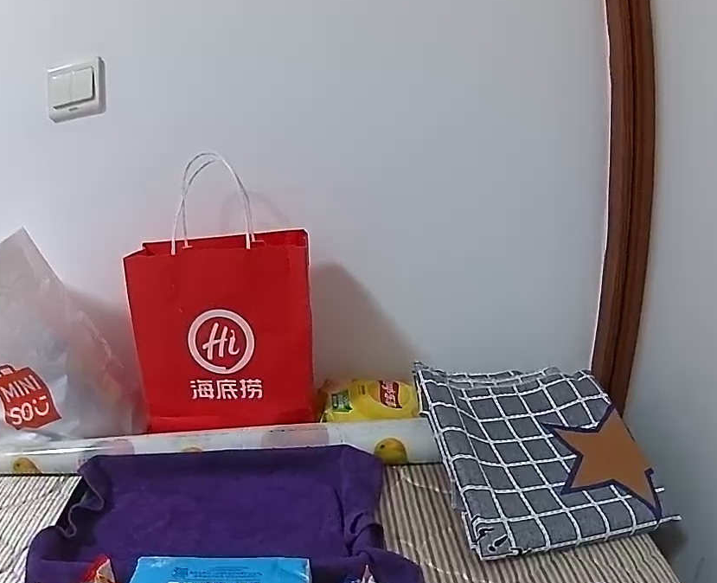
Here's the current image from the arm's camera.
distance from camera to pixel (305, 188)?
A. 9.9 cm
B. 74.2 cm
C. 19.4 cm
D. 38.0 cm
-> B
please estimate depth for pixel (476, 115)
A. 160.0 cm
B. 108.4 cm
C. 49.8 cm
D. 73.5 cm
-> D
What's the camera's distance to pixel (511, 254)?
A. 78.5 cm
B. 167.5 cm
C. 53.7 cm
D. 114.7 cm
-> A
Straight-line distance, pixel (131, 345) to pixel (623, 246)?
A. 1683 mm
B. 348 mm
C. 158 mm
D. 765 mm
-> D
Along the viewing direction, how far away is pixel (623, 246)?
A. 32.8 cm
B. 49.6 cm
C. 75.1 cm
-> C
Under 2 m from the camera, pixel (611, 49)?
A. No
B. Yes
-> B
